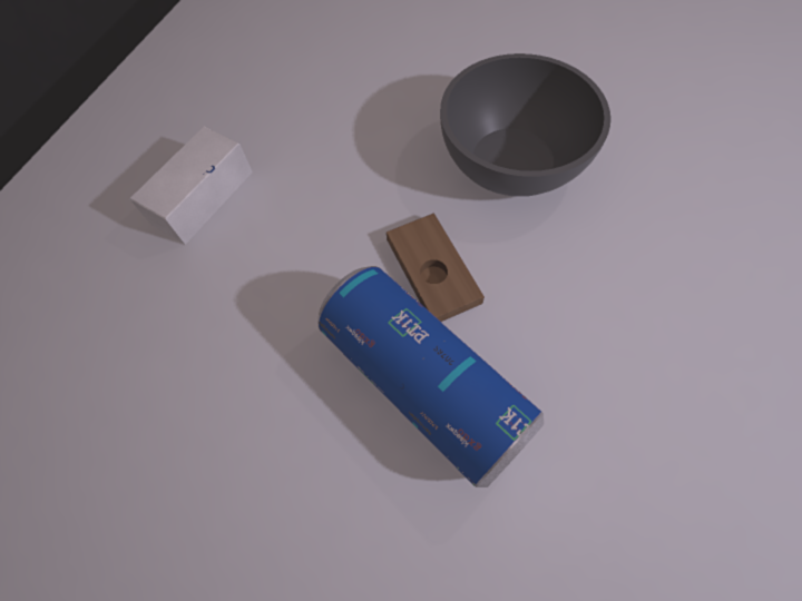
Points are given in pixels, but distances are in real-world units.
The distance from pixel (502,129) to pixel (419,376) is 23cm.
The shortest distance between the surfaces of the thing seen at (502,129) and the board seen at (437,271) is 3cm.
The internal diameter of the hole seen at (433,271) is 2cm.
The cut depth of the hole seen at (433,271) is 1cm.
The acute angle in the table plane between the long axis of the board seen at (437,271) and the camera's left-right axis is 66°.
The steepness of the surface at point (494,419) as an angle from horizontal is 1°.
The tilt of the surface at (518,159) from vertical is 90°.
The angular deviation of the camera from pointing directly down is 26°.
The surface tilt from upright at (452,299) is 90°.
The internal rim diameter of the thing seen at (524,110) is 11cm.
